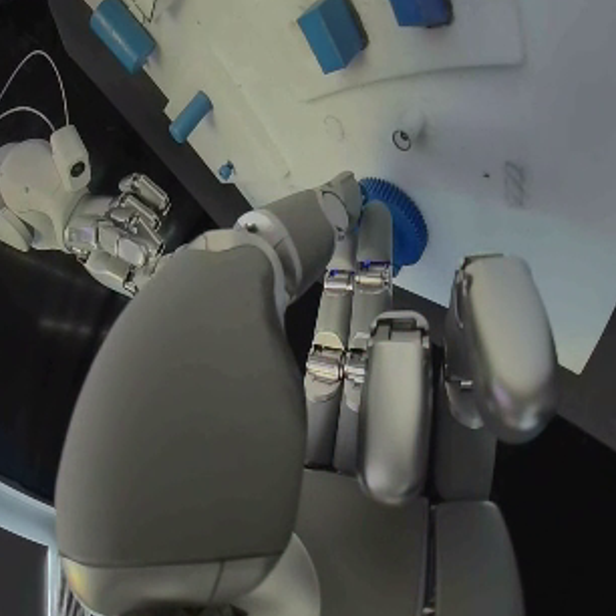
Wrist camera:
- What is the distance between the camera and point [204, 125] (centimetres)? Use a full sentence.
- The range from the camera to point [204, 125] is 23.5 centimeters.
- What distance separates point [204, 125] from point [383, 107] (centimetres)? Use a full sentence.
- The distance separating point [204, 125] and point [383, 107] is roughly 19.1 centimeters.
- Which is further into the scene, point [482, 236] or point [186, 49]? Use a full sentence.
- Of point [482, 236] and point [186, 49], the more remote from the camera is point [186, 49].
